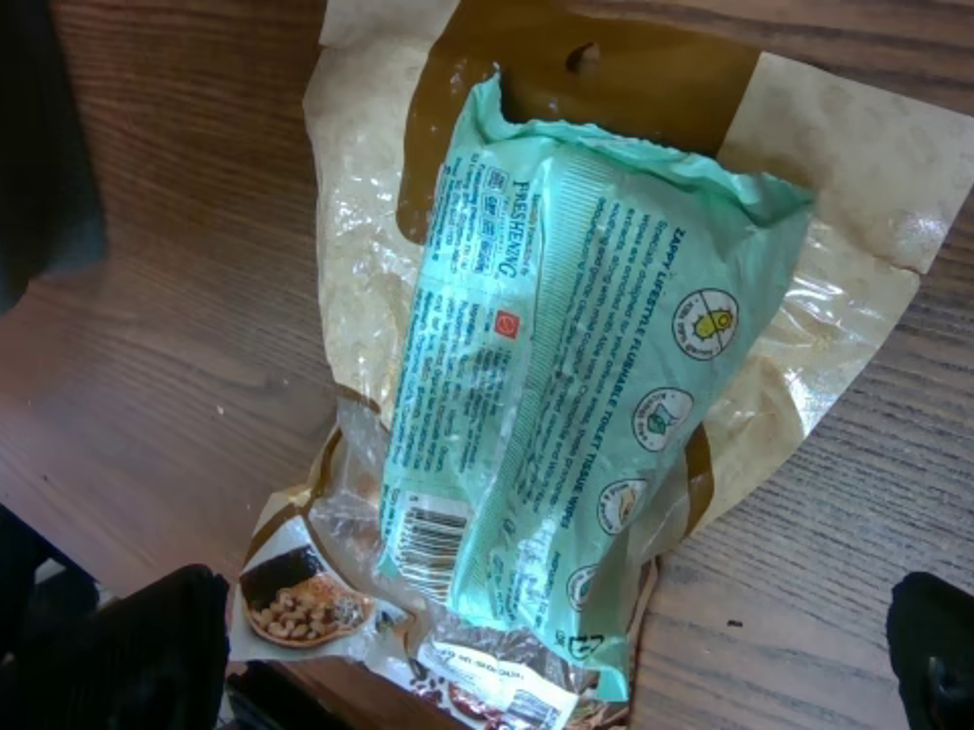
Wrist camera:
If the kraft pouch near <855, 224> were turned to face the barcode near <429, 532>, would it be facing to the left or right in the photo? left
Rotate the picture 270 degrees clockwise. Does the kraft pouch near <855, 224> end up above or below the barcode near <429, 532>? above
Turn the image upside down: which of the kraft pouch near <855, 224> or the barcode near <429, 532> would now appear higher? the barcode
